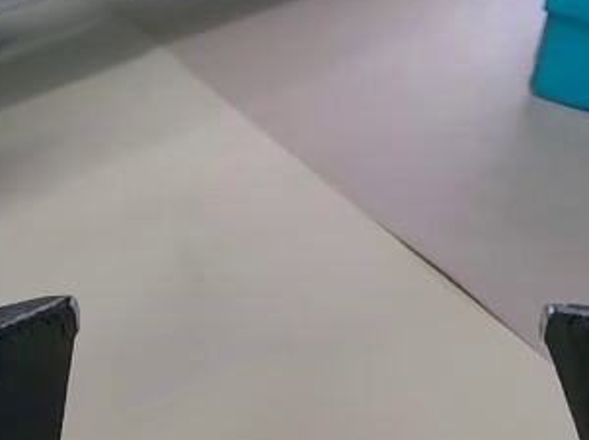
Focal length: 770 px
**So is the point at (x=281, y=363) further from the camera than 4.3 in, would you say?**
yep

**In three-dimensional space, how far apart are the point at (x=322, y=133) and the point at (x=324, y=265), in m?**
Around 0.094 m, point to point.

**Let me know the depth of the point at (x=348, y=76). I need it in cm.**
Somewhere near 42.4 cm.

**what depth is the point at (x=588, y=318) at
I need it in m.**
Somewhere near 0.092 m.

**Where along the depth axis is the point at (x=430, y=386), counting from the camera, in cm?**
It's roughly 26.4 cm from the lens.

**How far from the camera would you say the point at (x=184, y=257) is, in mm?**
Around 311 mm.

